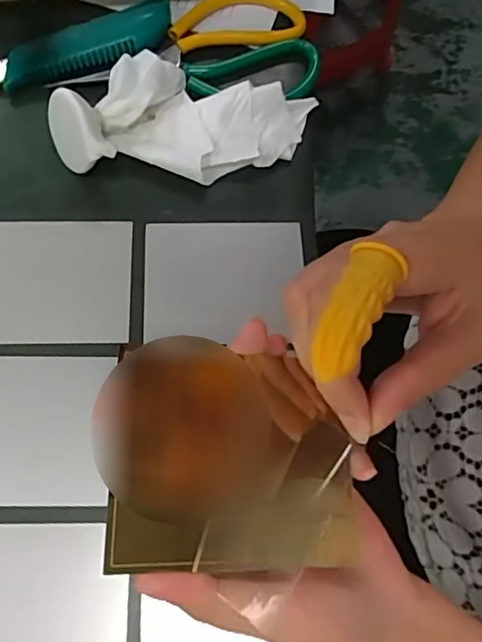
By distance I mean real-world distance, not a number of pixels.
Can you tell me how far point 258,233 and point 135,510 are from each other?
20.6 centimetres

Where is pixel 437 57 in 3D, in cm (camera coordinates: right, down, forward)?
(45.9, -62.2, 131.2)

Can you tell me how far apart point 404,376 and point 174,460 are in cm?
9.4

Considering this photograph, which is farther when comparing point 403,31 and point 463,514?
point 403,31

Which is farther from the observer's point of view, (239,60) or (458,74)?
(458,74)

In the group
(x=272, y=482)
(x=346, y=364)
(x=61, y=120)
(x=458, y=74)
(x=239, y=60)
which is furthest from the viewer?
(x=458, y=74)

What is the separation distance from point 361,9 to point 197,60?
1.140 meters

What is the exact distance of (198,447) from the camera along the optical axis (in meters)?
0.237

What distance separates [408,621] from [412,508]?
167 mm

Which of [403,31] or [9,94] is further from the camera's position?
[403,31]

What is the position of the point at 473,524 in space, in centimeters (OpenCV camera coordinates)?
(14.6, 12.7, 39.6)

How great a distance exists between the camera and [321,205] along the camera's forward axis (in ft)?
3.945

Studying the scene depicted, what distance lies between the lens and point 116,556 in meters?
0.213

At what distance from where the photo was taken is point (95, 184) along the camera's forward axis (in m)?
0.365

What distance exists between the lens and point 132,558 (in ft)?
0.706

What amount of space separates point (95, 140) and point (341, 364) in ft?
0.734

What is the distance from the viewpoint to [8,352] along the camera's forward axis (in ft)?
1.089

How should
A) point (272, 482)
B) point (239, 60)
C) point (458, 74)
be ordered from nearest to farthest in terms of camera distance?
point (272, 482), point (239, 60), point (458, 74)

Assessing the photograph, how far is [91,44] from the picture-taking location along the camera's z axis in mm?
387

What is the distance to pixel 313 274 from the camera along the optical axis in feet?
0.754

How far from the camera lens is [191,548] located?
8.82 inches

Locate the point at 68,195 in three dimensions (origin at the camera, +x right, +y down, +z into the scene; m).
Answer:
(-0.113, -0.083, 0.360)

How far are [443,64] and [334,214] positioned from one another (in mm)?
475
